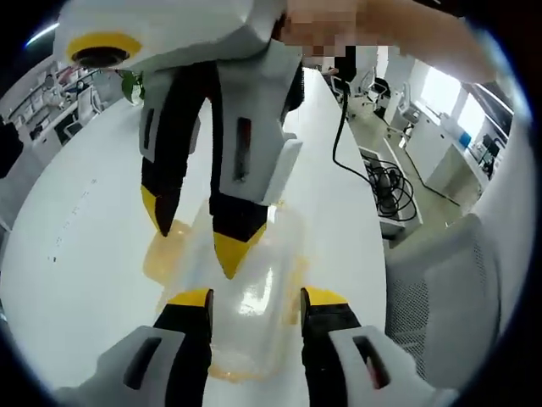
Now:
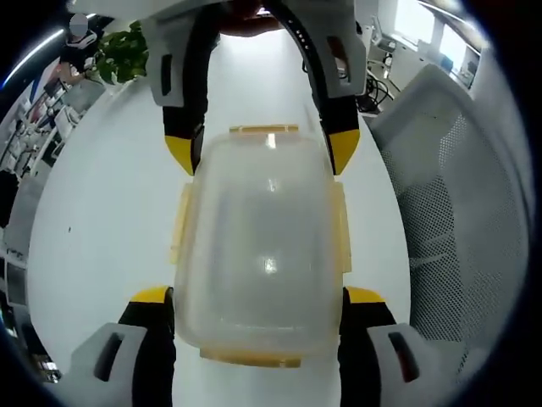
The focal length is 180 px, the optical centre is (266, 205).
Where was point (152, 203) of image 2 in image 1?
[144, 299]
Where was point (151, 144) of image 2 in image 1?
hidden
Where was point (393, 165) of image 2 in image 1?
[395, 305]
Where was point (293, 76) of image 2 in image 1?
[325, 170]
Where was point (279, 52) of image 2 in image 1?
[313, 123]
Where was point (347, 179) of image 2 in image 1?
hidden
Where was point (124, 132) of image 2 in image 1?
[126, 173]
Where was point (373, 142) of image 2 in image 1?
[385, 283]
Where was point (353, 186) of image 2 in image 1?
hidden
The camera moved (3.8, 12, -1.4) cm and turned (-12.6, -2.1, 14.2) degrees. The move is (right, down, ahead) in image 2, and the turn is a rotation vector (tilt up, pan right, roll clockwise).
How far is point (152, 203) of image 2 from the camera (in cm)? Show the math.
Same point in image 1: (144, 299)
Lens distortion: too large to triangulate
Depth by eye: about 21.7 cm
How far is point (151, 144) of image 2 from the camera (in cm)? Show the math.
Same point in image 1: hidden, so can't triangulate
Depth by eye: about 27.1 cm
